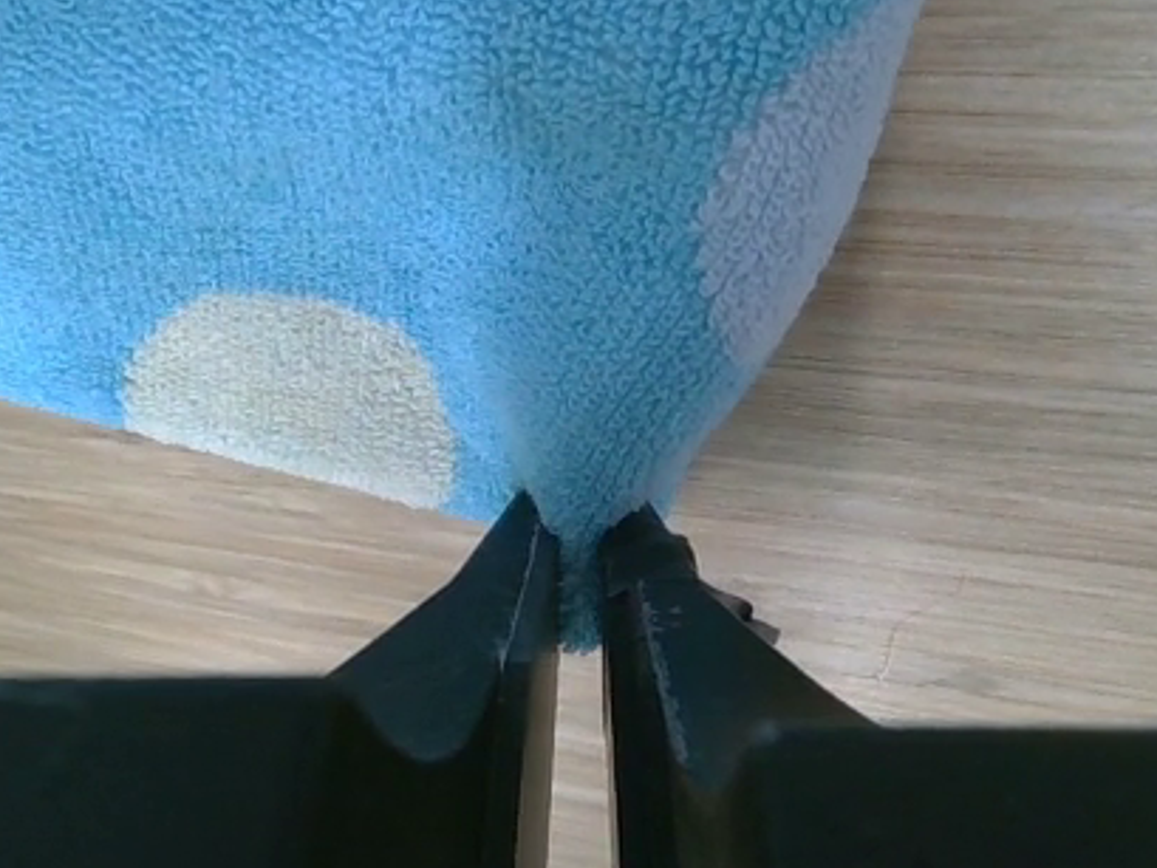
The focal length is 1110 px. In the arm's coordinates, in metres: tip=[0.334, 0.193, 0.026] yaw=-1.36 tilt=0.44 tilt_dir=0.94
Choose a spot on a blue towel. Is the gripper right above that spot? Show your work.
Blue towel: pixel (349, 94)
Going straight down, the gripper lands at: (610, 460)
Gap right in the picture ≈ -0.026 m
Gap up in the picture ≈ 0.056 m
Picture right, in the arm's axes = (cos(yaw), sin(yaw)) = (cos(-1.36), sin(-1.36)) = (0.209, -0.978)
Picture up, in the arm's axes = (-sin(yaw), cos(yaw)) = (0.978, 0.209)
Move = gap right · picture right + gap up · picture up = -0.026 · (0.209, -0.978) + 0.056 · (0.978, 0.209) = (0.049, 0.037) m
New position = tip + move = (0.334, 0.193) + (0.049, 0.037) = (0.383, 0.230) m
Length of the move = √(0.049² + 0.037²) = 0.061 m
Lined up (within 0.02 m)? 0.061 ≥ 0.02, so no
